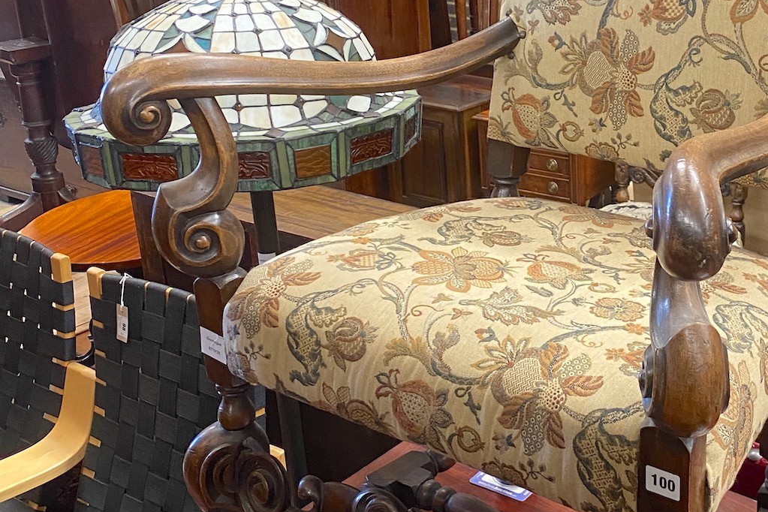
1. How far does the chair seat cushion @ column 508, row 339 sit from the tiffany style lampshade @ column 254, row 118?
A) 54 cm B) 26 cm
A) 54 cm
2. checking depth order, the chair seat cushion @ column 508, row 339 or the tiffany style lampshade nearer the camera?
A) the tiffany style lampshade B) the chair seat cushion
B) the chair seat cushion
